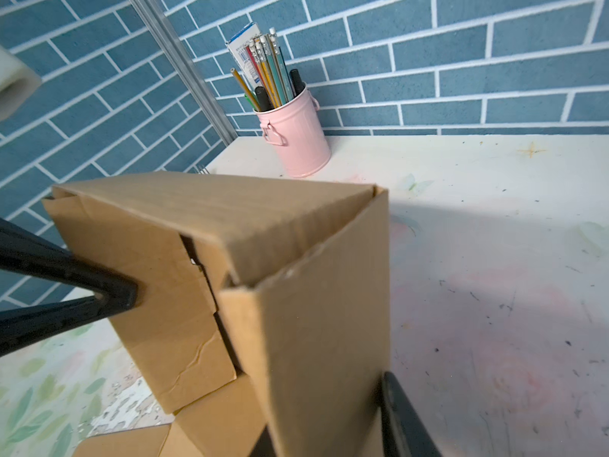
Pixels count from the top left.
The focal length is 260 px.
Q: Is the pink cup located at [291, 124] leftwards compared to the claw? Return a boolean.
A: true
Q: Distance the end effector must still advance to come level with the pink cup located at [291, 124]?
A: 37.6 cm
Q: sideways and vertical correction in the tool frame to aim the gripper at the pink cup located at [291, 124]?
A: left: 7.0 cm, up: 5.5 cm
